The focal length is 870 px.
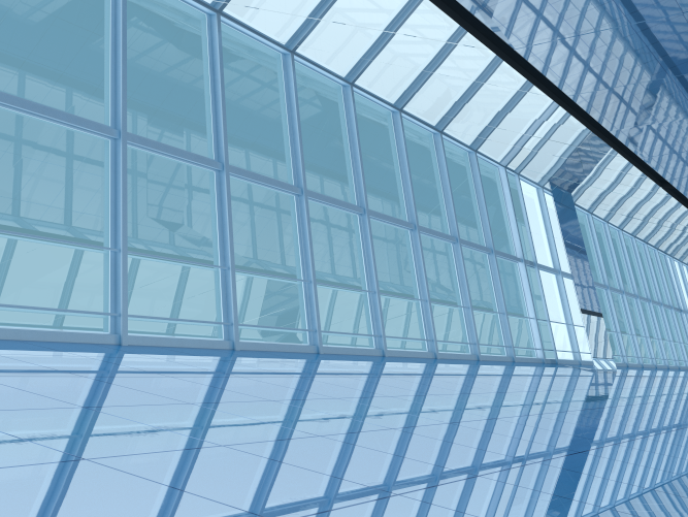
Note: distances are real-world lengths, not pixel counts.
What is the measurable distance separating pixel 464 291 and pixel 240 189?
2736 centimetres

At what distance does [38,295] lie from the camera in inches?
2003

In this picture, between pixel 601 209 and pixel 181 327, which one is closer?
pixel 601 209

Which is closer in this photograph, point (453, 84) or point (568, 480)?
point (568, 480)

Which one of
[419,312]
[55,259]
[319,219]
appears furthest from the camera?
[55,259]

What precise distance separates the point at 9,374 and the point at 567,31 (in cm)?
601

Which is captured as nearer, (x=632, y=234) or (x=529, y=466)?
(x=529, y=466)

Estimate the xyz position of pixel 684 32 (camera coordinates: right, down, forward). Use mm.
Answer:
(3570, -2296, 8950)

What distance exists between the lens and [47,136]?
5218cm

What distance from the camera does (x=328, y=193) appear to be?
41.4 metres

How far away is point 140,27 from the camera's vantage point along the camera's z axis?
50873 mm

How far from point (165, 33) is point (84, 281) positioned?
14.4 m

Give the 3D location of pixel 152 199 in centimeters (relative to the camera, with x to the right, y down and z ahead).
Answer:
(-1033, -310, 4799)

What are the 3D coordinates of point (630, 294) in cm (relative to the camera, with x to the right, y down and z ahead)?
(980, 108, 3182)

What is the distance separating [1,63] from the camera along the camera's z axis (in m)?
53.8

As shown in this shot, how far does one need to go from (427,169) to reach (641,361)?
13.7m

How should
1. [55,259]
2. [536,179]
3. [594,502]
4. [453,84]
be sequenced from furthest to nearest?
1. [55,259]
2. [536,179]
3. [453,84]
4. [594,502]

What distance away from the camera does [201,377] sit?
7.94 m

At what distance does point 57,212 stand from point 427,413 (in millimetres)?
46685

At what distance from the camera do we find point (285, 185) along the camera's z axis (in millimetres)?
13280

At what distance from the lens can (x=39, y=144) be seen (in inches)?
2059

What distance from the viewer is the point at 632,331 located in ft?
101

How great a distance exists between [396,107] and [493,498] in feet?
43.2
